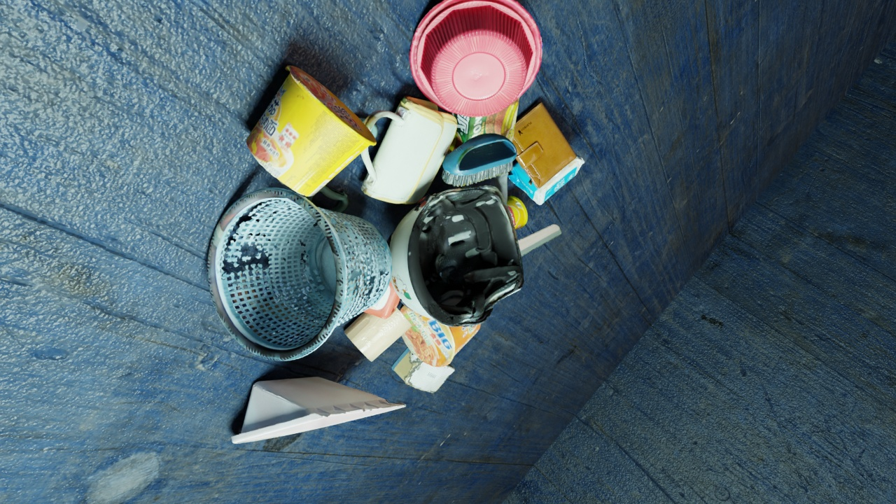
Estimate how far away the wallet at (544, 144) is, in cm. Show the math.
Opposite edges: (518, 119), (558, 172)
True size across the line of sight ≈ 12.5 cm
Size in the image = √((558 − 518)² + (172 − 119)²) = 66 px
Focal length ≈ 640 px
Distance = focal length × true size ÷ size in the image = 640 × 12.5 ÷ 66 = 121.2 cm
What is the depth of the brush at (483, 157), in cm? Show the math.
Opposite edges: (441, 173), (516, 150)
True size across the line of sight ≈ 12.6 cm
Size in the image = √((516 − 441)² + (173 − 150)²) = 78 px
Distance = focal length × true size ÷ size in the image = 640 × 12.6 ÷ 78 = 103.4 cm
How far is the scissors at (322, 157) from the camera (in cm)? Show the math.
Opposite edges: (270, 139), (375, 139)
True size across the line of sight ≈ 15.5 cm
Size in the image = 375 − 270 = 105 px
Distance = focal length × true size ÷ size in the image = 640 × 15.5 ÷ 105 = 94.5 cm
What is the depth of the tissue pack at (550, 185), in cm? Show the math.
Opposite edges: (508, 176), (575, 176)
True size across the line of sight ≈ 13.4 cm
Size in the image = 575 − 508 = 67 px
Distance = focal length × true size ÷ size in the image = 640 × 13.4 ÷ 67 = 128.0 cm
